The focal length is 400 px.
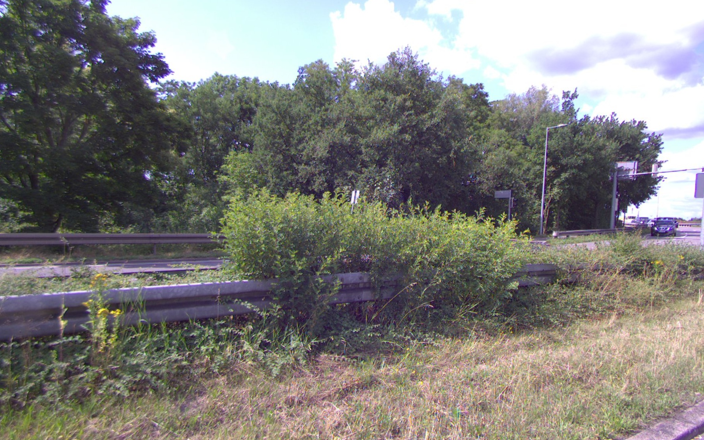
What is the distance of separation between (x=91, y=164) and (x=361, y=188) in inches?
461

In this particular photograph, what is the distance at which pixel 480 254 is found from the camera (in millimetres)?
5054

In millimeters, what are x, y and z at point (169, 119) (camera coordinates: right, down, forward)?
(-6831, -3595, 14926)

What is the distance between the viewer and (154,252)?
13.0 meters

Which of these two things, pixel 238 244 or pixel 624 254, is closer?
pixel 238 244

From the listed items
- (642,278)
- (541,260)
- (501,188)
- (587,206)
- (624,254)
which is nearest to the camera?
(541,260)

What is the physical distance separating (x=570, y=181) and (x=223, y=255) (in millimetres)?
38972

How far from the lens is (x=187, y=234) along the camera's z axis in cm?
1365

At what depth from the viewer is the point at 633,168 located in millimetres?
39349

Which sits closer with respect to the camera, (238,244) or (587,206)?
(238,244)

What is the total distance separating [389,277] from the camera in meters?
4.34

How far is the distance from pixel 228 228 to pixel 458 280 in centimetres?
255

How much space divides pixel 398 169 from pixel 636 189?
36424 millimetres

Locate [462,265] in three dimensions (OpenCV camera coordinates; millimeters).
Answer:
(1294, 509, 4608)

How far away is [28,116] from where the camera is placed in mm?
12029

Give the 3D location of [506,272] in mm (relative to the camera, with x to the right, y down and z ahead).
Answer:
(1847, 610, 4718)

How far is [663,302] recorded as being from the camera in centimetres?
614

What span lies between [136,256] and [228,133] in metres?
32.4

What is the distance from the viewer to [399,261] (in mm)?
4469

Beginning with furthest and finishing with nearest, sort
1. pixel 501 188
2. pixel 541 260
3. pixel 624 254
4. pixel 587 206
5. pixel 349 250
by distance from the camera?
pixel 587 206 → pixel 501 188 → pixel 624 254 → pixel 541 260 → pixel 349 250

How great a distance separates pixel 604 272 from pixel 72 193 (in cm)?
1636

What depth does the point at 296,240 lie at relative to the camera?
3721mm

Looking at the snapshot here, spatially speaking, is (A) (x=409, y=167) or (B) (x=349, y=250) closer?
(B) (x=349, y=250)
